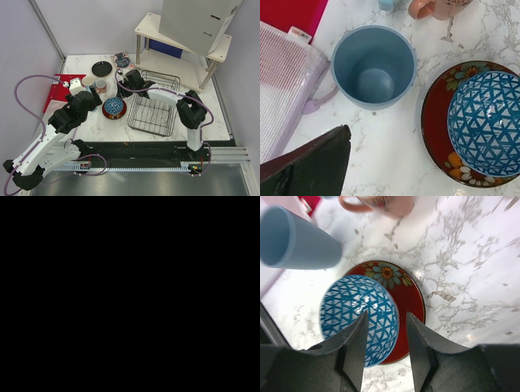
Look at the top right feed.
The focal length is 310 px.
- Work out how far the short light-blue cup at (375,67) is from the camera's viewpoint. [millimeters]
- roughly 396 mm
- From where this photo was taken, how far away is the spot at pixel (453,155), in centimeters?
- roughly 38 cm
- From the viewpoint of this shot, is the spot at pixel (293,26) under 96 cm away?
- yes
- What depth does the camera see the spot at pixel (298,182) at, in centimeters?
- roughly 10 cm
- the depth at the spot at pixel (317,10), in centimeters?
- roughly 41 cm
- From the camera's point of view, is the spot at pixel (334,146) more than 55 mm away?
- yes
